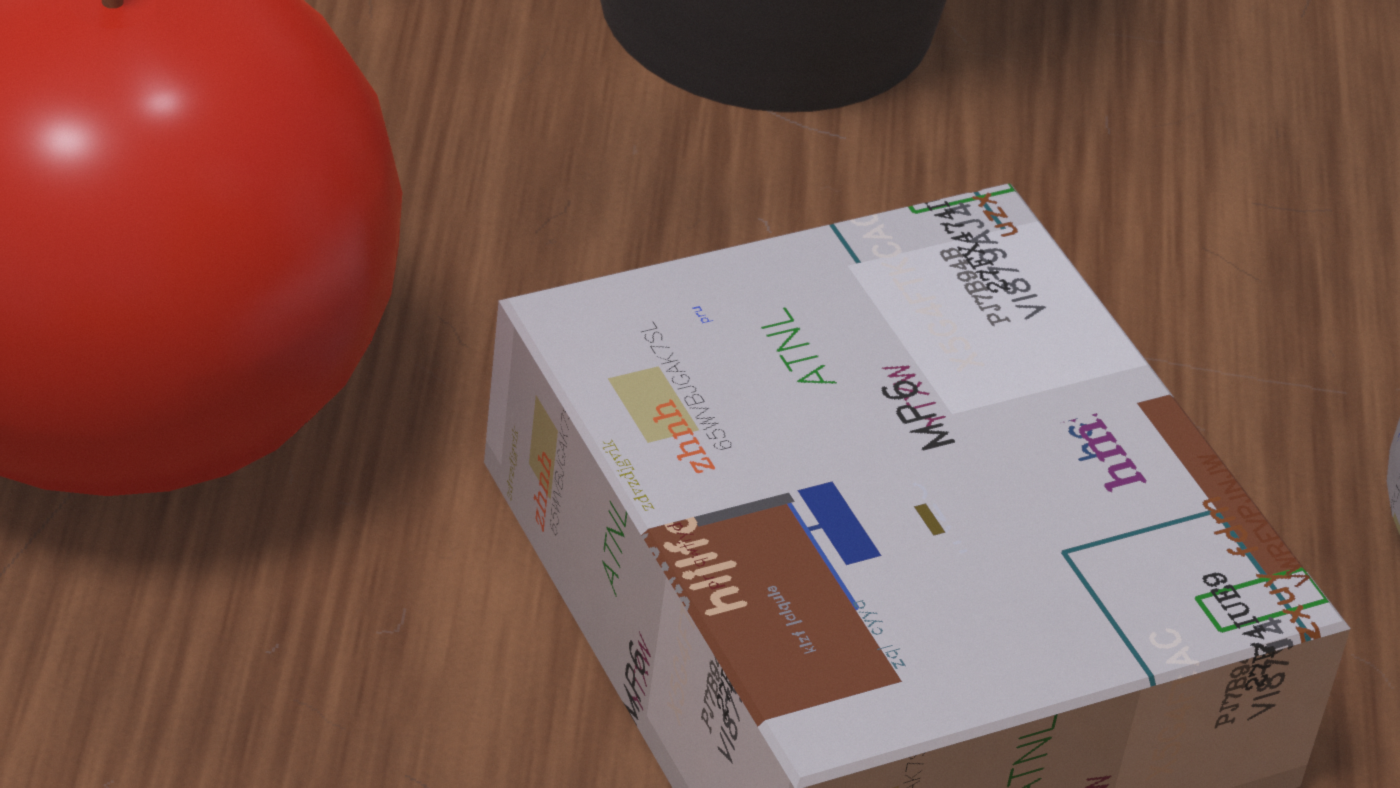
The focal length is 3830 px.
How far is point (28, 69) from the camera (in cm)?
43.0
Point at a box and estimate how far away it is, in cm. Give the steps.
Location: (901, 520)
Edges: (497, 485), (1240, 485)
Span in pixels = 1240 - 497 = 743 px
Real span: about 9.2 cm
Depth = focal length * real span / span in pixels = 3830 * 9.2 / 743 = 47.4 cm
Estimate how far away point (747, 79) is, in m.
0.533
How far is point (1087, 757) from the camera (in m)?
0.429
